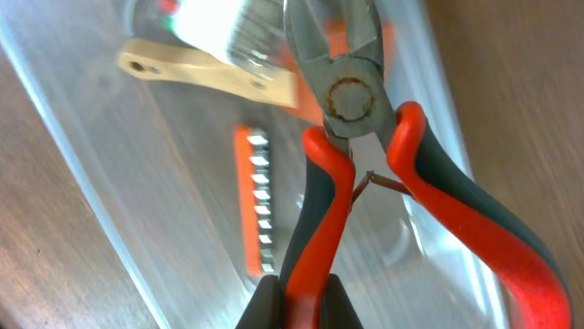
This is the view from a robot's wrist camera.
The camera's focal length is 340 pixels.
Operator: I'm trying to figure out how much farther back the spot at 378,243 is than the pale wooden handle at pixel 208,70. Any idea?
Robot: 6.3 cm
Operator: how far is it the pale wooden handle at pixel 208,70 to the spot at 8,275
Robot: 26.9 cm
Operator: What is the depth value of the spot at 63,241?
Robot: 29.1 cm
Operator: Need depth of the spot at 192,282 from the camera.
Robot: 29.5 cm
